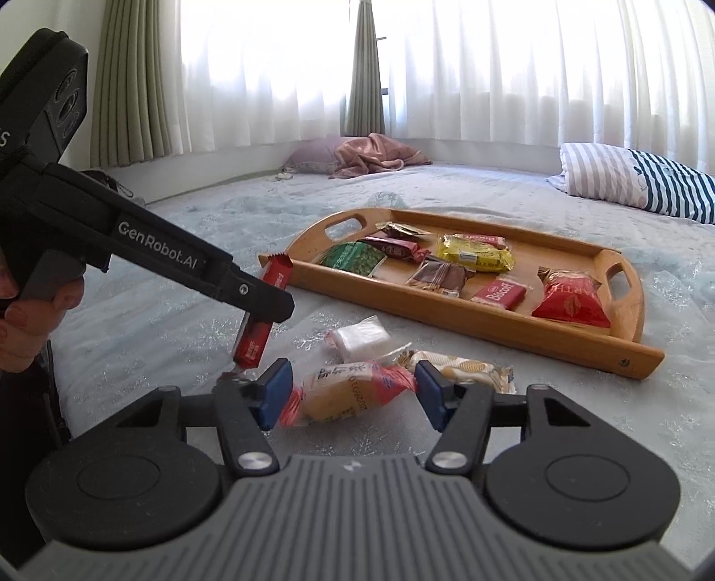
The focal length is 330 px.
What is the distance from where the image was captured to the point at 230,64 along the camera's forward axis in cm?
100.2

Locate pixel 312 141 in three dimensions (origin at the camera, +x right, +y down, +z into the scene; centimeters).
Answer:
(-19.4, -65.0, 141.3)

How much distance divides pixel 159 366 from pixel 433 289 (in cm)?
21.9

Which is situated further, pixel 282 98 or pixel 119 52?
pixel 282 98

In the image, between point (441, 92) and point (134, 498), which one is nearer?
point (134, 498)

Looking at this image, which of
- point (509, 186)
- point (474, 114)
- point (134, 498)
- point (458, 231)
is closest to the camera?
point (134, 498)

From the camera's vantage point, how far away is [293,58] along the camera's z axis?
48.06 inches

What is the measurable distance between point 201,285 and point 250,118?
127.3cm

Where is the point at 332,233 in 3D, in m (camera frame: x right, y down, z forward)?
(-0.028, -0.064, 0.415)

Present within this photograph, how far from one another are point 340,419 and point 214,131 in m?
1.202

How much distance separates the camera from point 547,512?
0.123 feet

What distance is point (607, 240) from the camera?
424 mm

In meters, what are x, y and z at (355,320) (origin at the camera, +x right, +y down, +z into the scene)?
(0.000, 0.028, 0.259)

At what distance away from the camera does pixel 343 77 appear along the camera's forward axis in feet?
4.970

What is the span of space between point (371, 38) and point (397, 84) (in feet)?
1.012

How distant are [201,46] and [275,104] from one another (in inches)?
16.77

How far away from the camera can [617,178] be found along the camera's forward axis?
799 millimetres

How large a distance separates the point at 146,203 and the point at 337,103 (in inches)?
41.77

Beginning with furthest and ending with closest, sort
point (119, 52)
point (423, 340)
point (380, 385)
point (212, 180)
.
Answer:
point (212, 180)
point (119, 52)
point (423, 340)
point (380, 385)

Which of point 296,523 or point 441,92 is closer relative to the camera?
point 296,523

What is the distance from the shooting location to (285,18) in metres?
1.109

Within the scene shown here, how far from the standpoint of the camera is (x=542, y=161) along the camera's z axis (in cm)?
132.7

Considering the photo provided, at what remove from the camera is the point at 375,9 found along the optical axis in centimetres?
140.0
